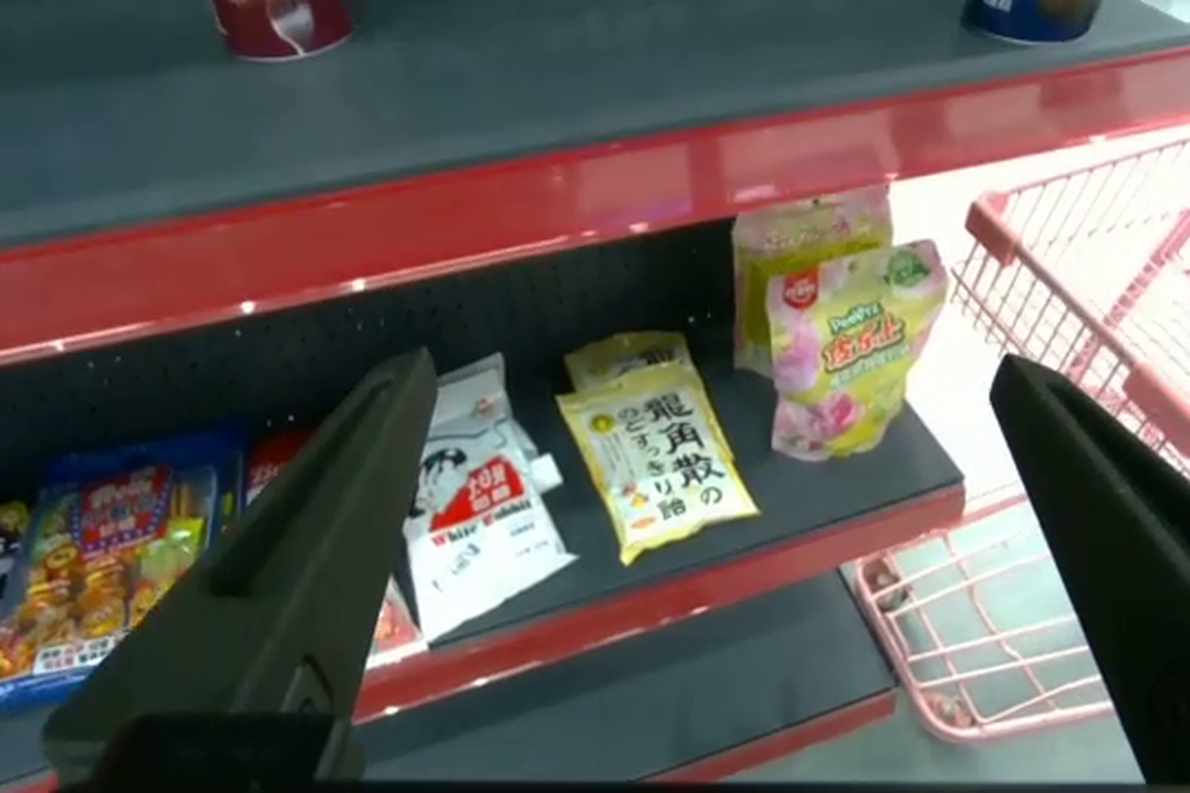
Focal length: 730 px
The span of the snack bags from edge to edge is 128 millimeters.
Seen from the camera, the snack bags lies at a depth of 676 millimeters.
